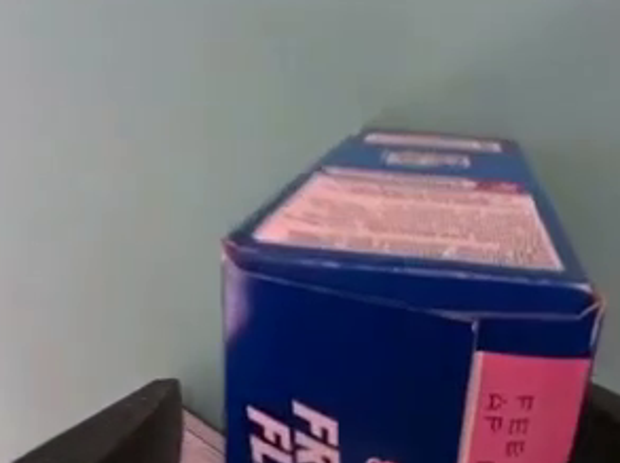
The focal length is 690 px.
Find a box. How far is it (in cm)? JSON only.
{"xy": [415, 303], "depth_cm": 7.3}
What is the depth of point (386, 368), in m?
0.075
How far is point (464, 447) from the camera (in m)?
0.076
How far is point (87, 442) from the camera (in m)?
0.081
